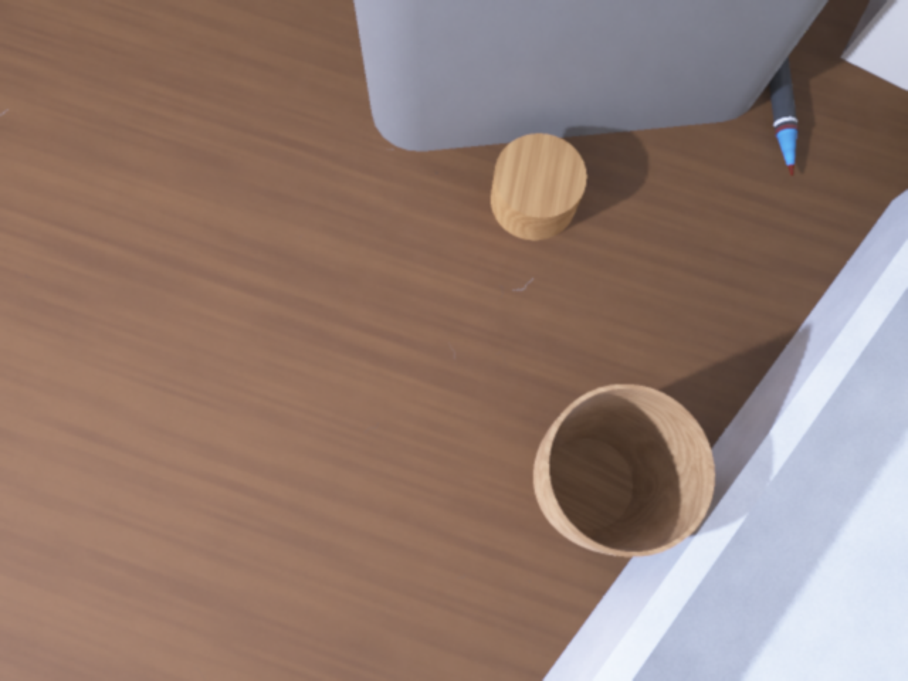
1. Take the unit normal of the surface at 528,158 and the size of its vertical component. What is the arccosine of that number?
Roughly 0 degrees
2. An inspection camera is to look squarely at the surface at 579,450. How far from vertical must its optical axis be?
Roughly 0 degrees
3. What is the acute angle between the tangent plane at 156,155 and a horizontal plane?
Roughly 0 degrees
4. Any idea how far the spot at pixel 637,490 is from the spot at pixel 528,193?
Roughly 112 mm
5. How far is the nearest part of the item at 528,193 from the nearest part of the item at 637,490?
Roughly 73 mm
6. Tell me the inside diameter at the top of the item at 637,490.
Roughly 45 mm
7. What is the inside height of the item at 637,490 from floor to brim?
Roughly 62 mm
